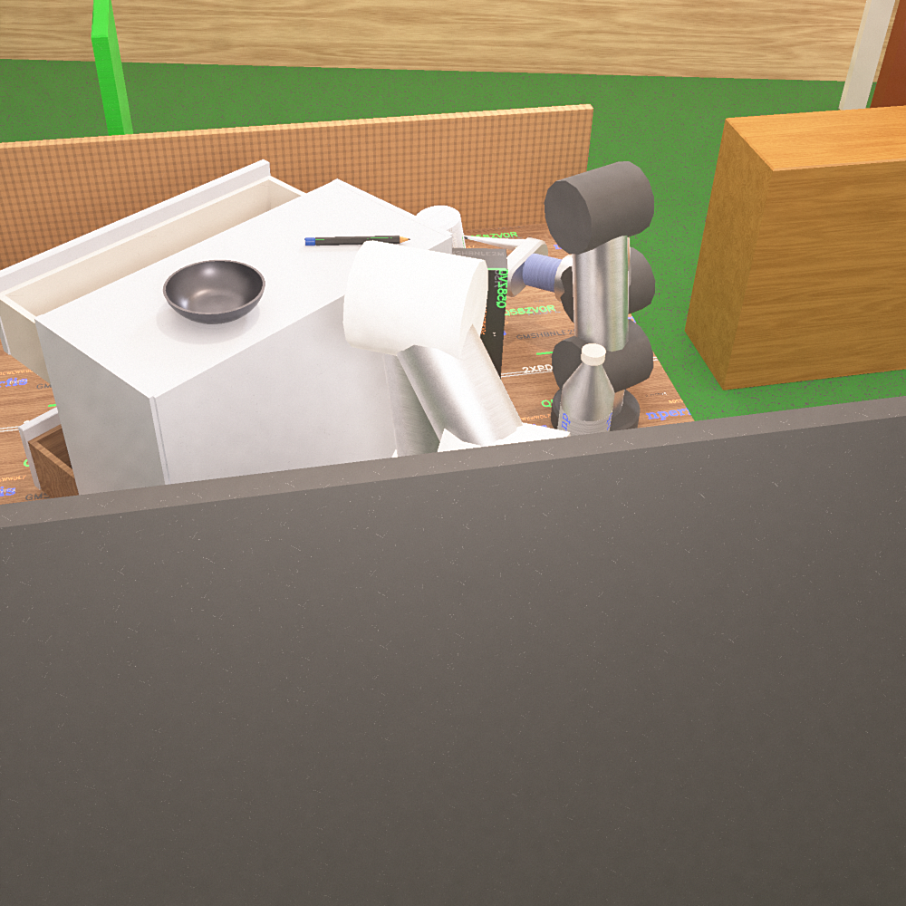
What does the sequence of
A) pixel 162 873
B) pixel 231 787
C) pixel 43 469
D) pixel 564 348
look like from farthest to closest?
pixel 564 348 → pixel 43 469 → pixel 162 873 → pixel 231 787

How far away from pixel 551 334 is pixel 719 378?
48.35 inches

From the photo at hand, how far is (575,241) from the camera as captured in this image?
1.466 m

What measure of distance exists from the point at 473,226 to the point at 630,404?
60.3 cm

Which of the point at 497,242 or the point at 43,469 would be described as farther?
the point at 497,242

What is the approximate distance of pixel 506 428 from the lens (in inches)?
41.06

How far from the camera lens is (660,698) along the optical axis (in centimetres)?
90.6

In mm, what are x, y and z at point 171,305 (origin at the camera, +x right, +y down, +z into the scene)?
(-295, -154, 1186)

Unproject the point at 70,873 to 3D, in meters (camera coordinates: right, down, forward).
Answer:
(-0.300, 0.330, 0.889)

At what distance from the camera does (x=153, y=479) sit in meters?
1.203

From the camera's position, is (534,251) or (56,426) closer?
(56,426)

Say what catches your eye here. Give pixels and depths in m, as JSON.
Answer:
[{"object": "bowl", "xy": [215, 291], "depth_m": 1.253}]

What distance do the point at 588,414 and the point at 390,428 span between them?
255mm

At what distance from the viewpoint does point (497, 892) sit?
3.467 feet

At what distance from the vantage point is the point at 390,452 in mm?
1484

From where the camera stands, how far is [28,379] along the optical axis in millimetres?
1717

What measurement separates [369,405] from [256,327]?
22.8cm

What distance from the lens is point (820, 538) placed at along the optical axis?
818mm
